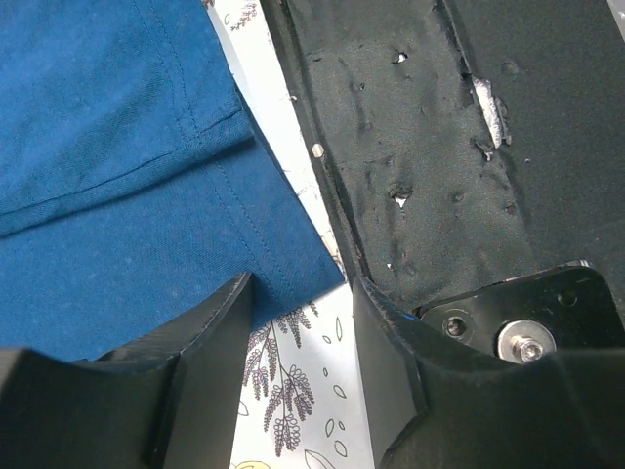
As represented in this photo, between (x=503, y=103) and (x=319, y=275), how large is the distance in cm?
9.7

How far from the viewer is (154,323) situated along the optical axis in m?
0.157

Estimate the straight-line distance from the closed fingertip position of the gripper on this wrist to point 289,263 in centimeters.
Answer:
0.9

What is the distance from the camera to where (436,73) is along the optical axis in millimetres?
151

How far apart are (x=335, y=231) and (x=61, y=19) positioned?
158mm

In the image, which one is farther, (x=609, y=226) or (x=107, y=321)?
(x=107, y=321)

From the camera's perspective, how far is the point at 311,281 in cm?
15.0

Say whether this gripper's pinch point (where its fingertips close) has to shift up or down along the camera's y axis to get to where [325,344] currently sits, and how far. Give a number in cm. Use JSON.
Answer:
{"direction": "down", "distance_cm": 2.3}

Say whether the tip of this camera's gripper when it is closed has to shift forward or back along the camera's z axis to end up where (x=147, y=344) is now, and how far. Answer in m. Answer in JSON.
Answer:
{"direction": "back", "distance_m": 0.071}

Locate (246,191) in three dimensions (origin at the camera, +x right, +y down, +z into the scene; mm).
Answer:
(-24, -19, 155)

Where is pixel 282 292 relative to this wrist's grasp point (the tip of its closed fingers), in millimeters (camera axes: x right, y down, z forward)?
(-7, 3, 1)

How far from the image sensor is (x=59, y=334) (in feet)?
0.537

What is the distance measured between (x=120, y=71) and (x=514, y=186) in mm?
170

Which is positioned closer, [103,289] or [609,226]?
[609,226]

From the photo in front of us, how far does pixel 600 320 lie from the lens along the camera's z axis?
0.438ft

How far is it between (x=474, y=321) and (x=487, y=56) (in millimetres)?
103

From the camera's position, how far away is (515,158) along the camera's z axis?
145mm

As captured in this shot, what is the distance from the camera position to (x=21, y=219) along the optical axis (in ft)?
0.548

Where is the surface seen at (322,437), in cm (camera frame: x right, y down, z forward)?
(0.7, 7.7, 14.7)

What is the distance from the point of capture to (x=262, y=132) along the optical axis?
15.9 centimetres

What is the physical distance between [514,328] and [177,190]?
0.141 m

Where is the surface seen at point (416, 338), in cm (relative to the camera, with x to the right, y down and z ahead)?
(2.5, 2.2, 8.5)

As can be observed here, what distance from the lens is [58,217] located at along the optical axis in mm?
166

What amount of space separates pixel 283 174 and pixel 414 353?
0.326ft

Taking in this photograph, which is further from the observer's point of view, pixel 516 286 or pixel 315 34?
pixel 315 34
